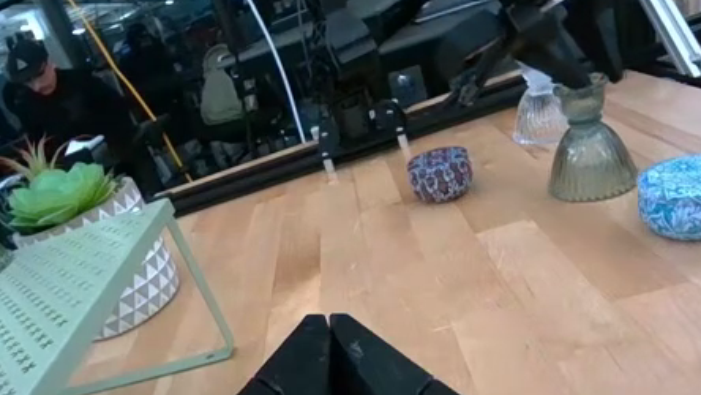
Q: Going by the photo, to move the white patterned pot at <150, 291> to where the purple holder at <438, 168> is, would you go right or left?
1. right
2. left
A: 1
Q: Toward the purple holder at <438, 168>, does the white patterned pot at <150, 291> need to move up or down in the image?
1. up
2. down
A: 1
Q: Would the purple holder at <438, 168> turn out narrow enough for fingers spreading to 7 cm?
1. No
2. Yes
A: 2
